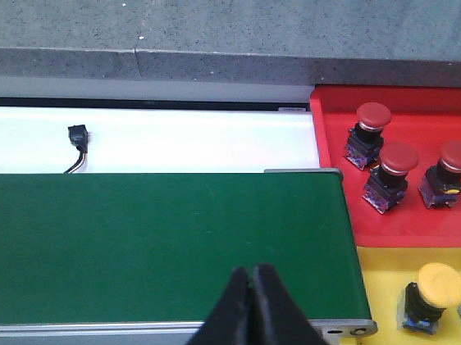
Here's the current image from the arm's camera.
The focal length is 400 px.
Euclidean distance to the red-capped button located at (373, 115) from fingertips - 0.369 meters
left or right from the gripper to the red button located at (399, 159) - right
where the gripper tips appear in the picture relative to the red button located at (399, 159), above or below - below
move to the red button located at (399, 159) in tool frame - 0.142 meters right; 0.044 meters down; 0.288 meters forward
